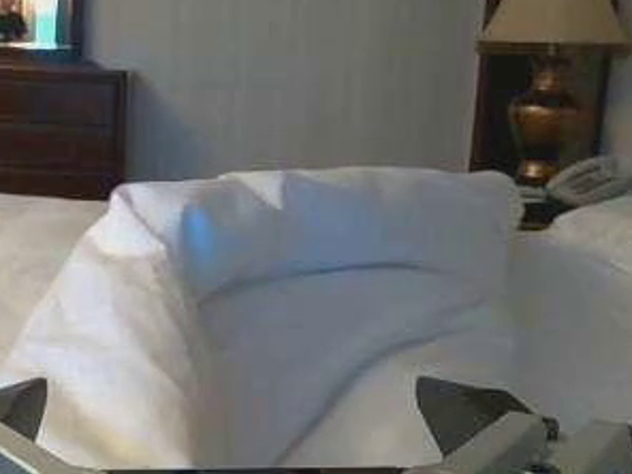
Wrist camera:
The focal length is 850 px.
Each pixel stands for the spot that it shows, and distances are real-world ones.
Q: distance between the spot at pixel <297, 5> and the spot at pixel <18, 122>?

About 133 cm

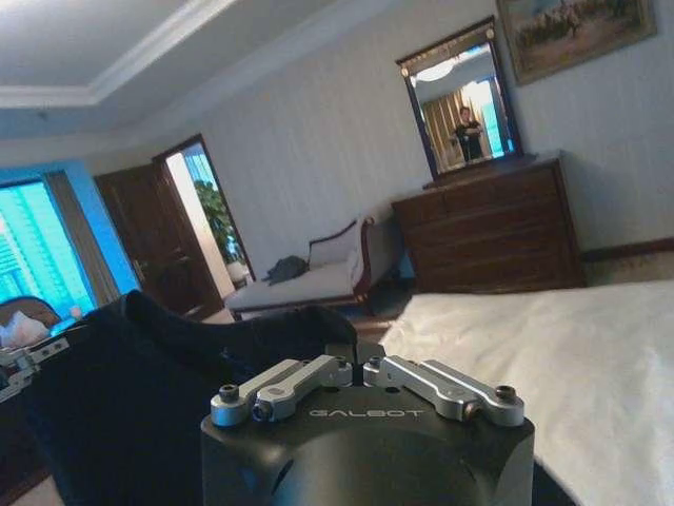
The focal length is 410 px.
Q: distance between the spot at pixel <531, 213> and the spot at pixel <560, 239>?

About 24 cm

